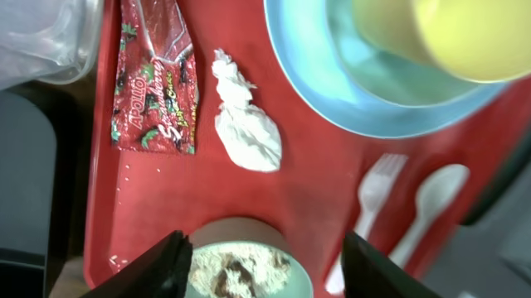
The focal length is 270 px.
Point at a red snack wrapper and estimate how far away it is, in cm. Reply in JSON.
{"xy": [155, 90], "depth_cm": 18.5}
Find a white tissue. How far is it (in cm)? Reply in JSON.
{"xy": [246, 128], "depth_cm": 18.0}
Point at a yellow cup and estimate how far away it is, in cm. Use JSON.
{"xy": [410, 26], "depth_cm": 9.9}
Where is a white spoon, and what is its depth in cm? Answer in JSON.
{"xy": [440, 189], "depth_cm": 22.6}
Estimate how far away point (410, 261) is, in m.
0.255
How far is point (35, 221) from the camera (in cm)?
21.6
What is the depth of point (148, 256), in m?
0.073
